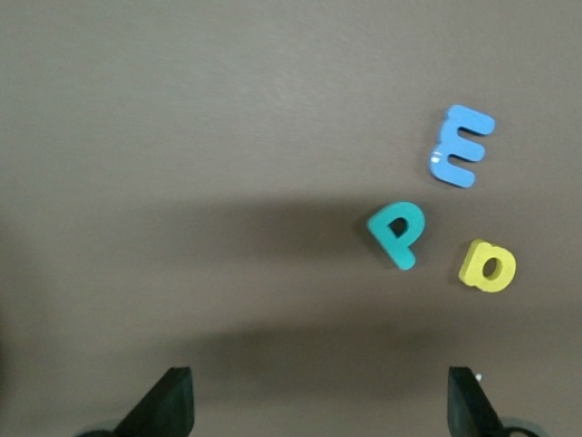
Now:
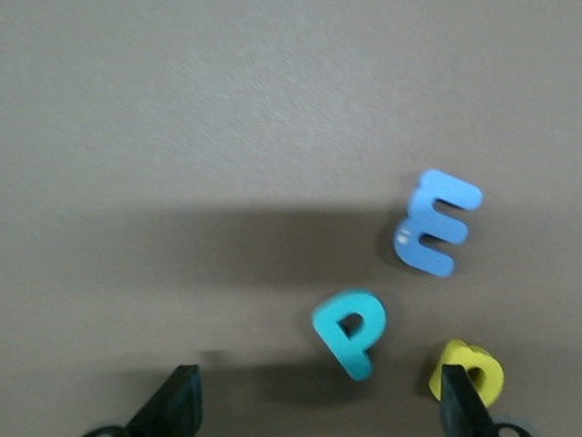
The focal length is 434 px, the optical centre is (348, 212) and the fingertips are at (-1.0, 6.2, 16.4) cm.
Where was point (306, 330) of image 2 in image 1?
[363, 233]
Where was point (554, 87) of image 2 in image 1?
[550, 36]
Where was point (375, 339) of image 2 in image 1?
[417, 237]
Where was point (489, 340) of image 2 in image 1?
[505, 237]
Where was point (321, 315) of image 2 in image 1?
[374, 221]
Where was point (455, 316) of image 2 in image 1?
[478, 219]
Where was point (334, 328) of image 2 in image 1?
[385, 229]
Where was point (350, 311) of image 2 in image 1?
[396, 216]
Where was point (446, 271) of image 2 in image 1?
[469, 183]
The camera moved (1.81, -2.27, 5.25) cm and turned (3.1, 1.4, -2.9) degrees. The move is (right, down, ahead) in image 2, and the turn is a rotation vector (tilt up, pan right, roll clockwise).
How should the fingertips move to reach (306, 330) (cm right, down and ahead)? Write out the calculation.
In image 1: (363, 233)
Lens distortion: small
Without the rotation = (363, 233) rotated by (-3.1, -1.4, 2.9) degrees = (351, 257)
Disparity in y = 257 − 330 = -73 px
Pixels from centre = 257 − 212 = 45 px
Depth = (focal length × move down − pixels from centre × move ahead) / disparity = (434 × (-2.27) − 45 × 5.25) / (-73) = (-985.18 − 236.25) / (-73) = -1221.43 / (-73) = 16.7 cm
Right of the camera = (x − centre x) × depth / focal length = (306 − 348) × 16.7 / 434 = -1.6 cm
Down from the camera = (y − centre y) × depth / focal length = (330 − 212) × 16.7 / 434 = 4.5 cm
From the fingertips = (right, down, depth) − fingertips = (-1.6, 4.5, 16.7) − (-1.0, 6.2, 16.4) = (-0.6, -1.7, 0.3) cm
Would closing now pinch that exact spot? maybe
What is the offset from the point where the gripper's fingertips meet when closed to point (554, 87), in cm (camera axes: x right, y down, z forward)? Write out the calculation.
In image 1: (550, 36)
Lens distortion: small
Without the rotation = (550, 36) rotated by (-3.1, -1.4, 2.9) degrees = (541, 74)
Disparity in x = 541 − 554 = -13 px
Pixels from centre = 541 − 348 = 193 px
Depth = (focal length × move right − pixels from centre × move ahead) / disparity = (434 × 1.81 − 193 × 5.25) / (-13) = (785.54 − 1013.25) / (-13) = -227.71 / (-13) = 17.5 cm
Right of the camera = (x − centre x) × depth / focal length = (554 − 348) × 17.5 / 434 = 8.3 cm
Down from the camera = (y − centre y) × depth / focal length = (87 − 212) × 17.5 / 434 = -5.0 cm
From the fingertips = (right, down, depth) − fingertips = (8.3, -5.0, 17.5) − (-1.0, 6.2, 16.4) = (9.3, -11.2, 1.1) cm
Would closing now pinch that exact spot? no
